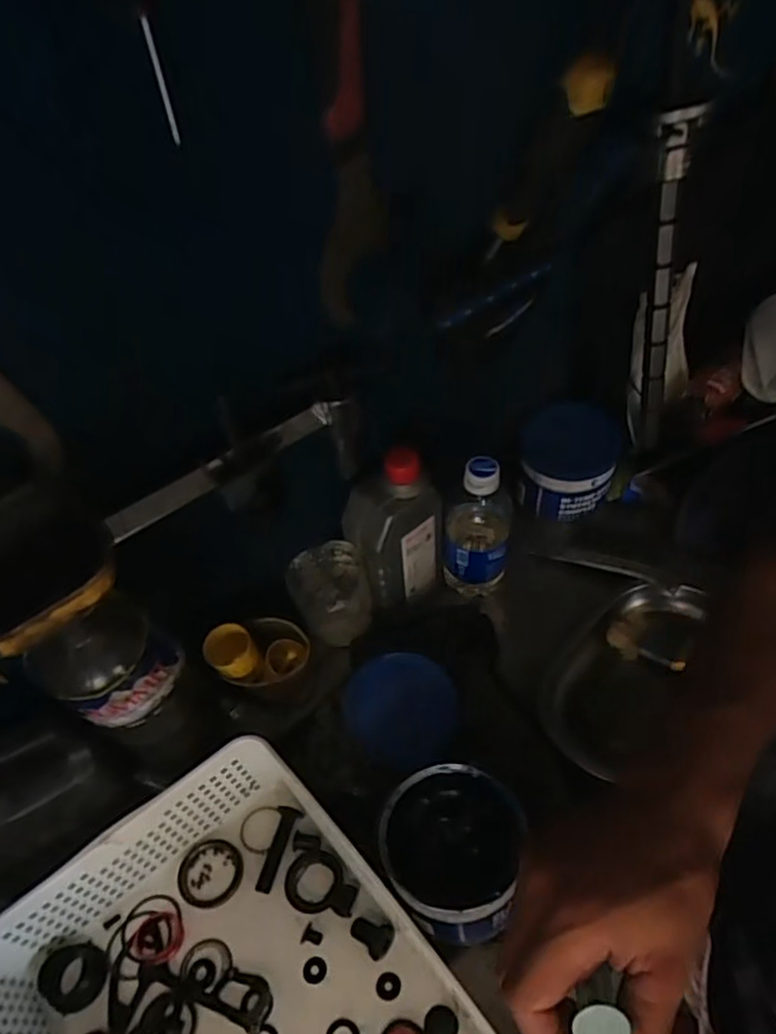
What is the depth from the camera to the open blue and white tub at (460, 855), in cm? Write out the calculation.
Edges: (450, 763), (450, 949)
True size across the line of sight ≈ 13.7 cm
Size in pixels = 949 - 763 = 186 px
Focal length ≈ 660 px
Distance from the camera = focal length · true size / size in pixels = 660 · 13.7 / 186 = 48.6 cm
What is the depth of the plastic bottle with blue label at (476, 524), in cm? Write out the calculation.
Edges: (482, 455), (473, 594)
True size across the line of sight ≈ 13.3 cm
Size in pixels = √((482 - 473)² + (594 - 455)²) = 139 px
Distance from the camera = focal length · true size / size in pixels = 660 · 13.3 / 139 = 63.2 cm
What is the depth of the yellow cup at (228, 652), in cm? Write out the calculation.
Edges: (231, 623), (231, 682)
True size across the line of sight ≈ 4.9 cm
Size in pixels = 682 - 623 = 59 px
Distance from the camera = focal length · true size / size in pixels = 660 · 4.9 / 59 = 54.8 cm
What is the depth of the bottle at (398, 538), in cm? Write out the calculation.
Edges: (395, 446), (393, 610)
True size across the line of sight ≈ 15.2 cm
Size in pixels = √((395 - 393)² + (610 - 446)²) = 164 px
Distance from the camera = focal length · true size / size in pixels = 660 · 15.2 / 164 = 61.2 cm
